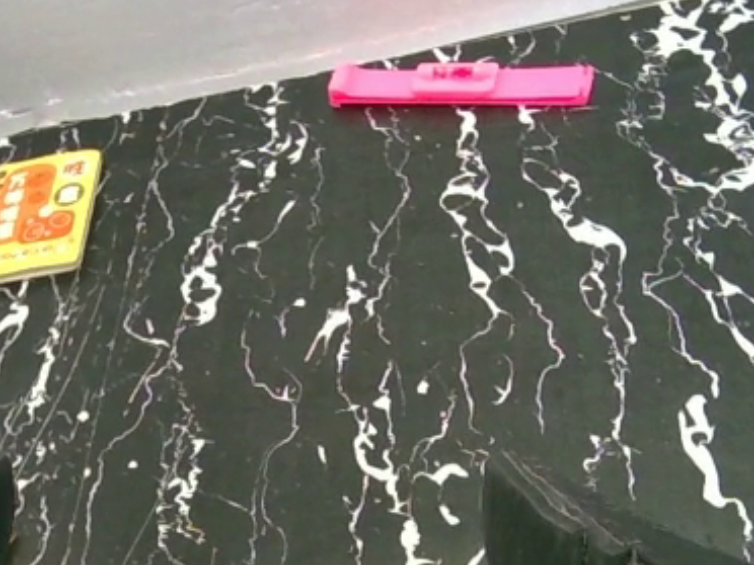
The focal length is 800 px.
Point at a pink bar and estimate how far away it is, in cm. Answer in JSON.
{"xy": [457, 86], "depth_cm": 47.9}
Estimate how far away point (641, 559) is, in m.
0.09
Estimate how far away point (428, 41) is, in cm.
52.7
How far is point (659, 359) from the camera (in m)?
0.36
